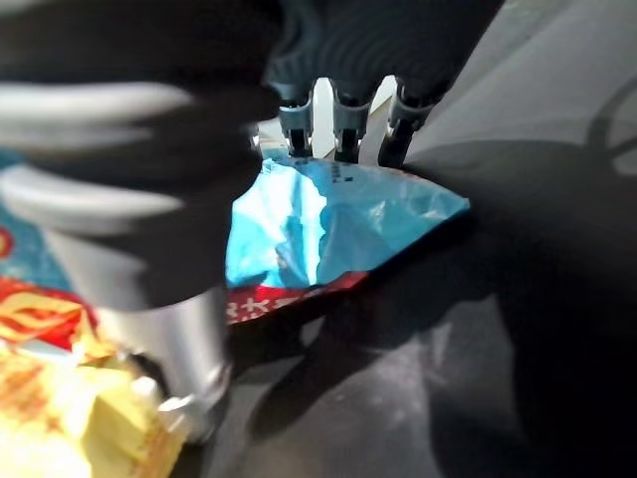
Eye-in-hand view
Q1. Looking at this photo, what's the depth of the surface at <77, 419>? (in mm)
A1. 95

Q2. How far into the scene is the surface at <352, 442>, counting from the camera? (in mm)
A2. 105

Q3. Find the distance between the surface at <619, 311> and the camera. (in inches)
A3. 3.1

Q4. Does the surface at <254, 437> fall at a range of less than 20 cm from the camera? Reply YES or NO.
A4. YES.

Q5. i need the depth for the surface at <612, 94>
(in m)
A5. 0.118

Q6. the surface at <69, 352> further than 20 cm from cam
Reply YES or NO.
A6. NO.

